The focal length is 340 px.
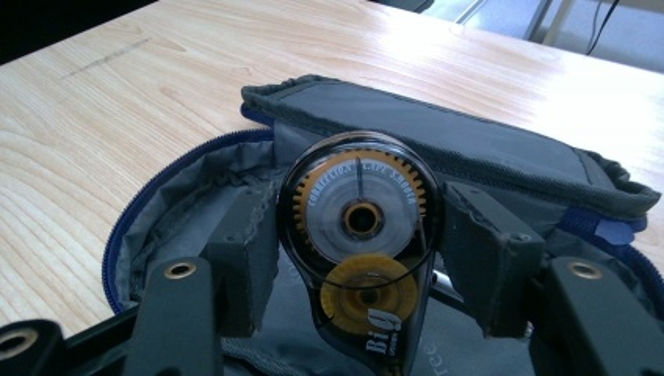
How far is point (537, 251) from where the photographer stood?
0.067m

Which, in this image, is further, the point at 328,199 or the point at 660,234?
the point at 660,234

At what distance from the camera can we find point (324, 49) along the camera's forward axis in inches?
12.77

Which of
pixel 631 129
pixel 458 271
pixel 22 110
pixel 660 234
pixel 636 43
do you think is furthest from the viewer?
pixel 636 43

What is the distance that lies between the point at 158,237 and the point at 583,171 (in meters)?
0.209

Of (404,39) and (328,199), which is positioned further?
(404,39)

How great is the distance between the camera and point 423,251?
92 millimetres

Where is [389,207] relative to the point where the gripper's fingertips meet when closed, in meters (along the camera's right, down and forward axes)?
(0.006, -0.001, -0.022)

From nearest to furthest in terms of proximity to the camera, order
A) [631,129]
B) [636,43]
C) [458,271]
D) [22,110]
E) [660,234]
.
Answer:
[458,271]
[660,234]
[631,129]
[22,110]
[636,43]

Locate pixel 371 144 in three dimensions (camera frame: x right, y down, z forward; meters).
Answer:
(0.011, -0.012, 0.092)

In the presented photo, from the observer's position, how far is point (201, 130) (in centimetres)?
25.1

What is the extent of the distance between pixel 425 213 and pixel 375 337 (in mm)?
39

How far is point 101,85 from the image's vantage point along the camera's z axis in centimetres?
29.4

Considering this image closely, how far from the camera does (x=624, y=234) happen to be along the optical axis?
5.52 inches

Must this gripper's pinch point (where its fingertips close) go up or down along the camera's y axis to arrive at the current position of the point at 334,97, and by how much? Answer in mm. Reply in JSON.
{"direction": "up", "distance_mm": 65}

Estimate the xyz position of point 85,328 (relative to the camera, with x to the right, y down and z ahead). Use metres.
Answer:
(-0.118, 0.067, 0.161)

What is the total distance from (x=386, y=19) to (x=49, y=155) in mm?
325

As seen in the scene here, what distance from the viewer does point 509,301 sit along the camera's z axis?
0.230 feet

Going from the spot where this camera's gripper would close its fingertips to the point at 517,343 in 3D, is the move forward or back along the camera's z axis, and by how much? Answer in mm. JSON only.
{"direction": "forward", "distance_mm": 32}

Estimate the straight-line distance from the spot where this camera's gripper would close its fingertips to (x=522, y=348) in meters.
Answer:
0.099

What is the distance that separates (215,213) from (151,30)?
27.9 cm

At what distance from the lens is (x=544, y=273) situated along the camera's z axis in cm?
6.8

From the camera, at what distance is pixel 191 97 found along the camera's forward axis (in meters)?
0.279

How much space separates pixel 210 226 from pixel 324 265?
108 mm

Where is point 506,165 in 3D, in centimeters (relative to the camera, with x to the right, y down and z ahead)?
(7.7, -1.0, 14.9)

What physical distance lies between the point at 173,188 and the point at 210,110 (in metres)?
0.112

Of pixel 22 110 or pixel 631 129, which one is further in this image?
pixel 22 110
